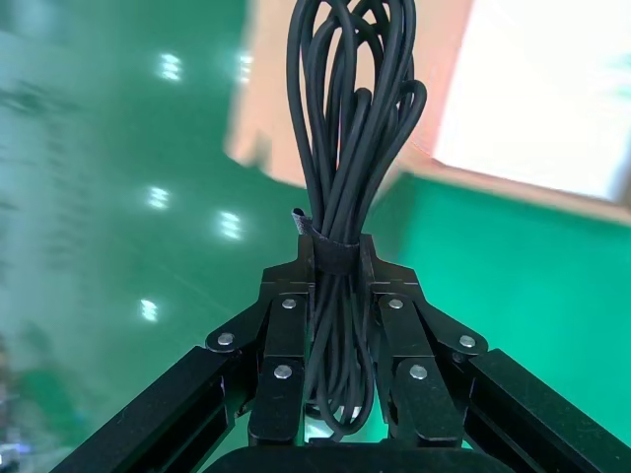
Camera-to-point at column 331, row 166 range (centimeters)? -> roughly 15.2 cm
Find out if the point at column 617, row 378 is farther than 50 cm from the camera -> no
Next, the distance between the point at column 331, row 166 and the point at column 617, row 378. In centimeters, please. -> roughly 31.7 cm
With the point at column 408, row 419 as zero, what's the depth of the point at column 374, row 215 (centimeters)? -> roughly 38.0 cm
